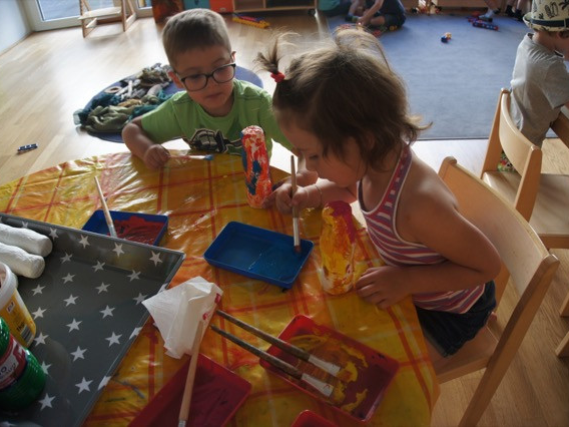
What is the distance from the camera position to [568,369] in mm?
1353

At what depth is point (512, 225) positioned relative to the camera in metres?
0.81

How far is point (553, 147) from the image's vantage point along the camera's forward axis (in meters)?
2.40

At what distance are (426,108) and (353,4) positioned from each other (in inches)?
79.9

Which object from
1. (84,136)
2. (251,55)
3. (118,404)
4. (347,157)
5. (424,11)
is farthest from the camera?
(424,11)

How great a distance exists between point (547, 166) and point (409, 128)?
1.84 meters

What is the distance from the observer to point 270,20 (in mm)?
4550

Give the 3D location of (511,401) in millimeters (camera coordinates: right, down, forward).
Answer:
(668, 553, 1279)

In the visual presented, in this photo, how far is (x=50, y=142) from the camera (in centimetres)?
278

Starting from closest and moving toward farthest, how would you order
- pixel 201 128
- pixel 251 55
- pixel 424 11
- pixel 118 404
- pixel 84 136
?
pixel 118 404 < pixel 201 128 < pixel 84 136 < pixel 251 55 < pixel 424 11

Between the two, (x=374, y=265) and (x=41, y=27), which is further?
(x=41, y=27)

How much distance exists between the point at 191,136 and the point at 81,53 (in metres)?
3.38

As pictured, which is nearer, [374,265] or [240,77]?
[374,265]

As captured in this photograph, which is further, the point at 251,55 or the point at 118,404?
the point at 251,55

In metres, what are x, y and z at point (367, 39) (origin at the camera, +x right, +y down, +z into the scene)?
(0.15, -0.31, 0.79)

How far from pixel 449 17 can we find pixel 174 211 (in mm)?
4446

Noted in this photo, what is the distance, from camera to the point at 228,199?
98cm

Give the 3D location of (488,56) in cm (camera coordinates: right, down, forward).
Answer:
(166, -127, 353)

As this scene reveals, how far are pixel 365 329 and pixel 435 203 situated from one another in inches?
9.5

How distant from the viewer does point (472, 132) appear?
2615mm

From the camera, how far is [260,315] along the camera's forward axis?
712 mm

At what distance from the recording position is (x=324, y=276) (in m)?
0.73

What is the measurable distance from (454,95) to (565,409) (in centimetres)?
225
